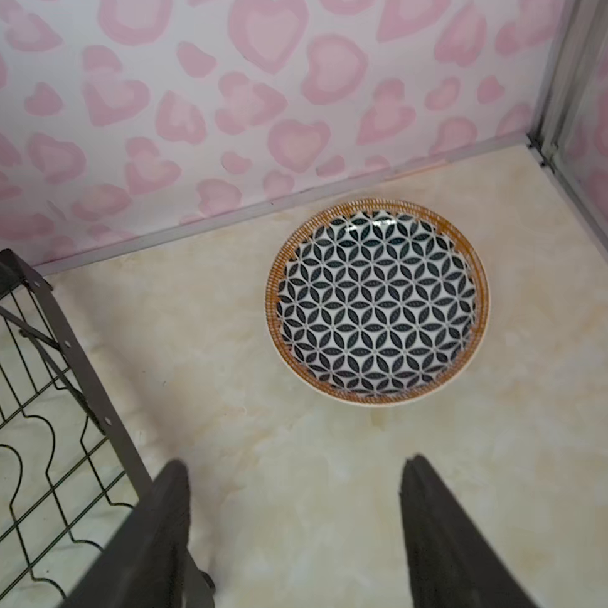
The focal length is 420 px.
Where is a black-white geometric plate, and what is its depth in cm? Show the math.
Location: (376, 293)
Endpoints: (266, 302), (487, 302)
Apparent size = 487 - 266 = 221 px
Real size ≈ 19.9 cm
Depth = focal length · real size / apparent size = 420 · 19.9 / 221 = 37.8 cm
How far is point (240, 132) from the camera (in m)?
0.470
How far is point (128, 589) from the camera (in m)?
0.063
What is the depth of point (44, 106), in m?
0.418
